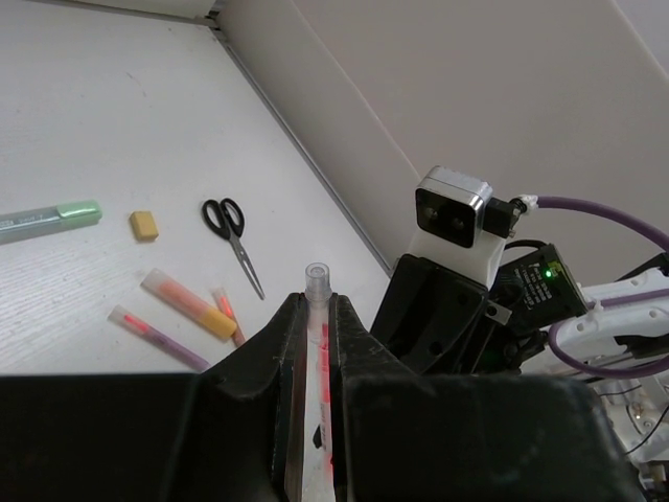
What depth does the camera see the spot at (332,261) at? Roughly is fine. 72 cm
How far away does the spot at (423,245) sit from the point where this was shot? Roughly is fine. 27 cm
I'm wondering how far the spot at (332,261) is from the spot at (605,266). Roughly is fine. 48 cm
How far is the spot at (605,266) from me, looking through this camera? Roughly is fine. 72 cm
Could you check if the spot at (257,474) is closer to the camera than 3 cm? no
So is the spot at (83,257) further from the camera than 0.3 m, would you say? yes
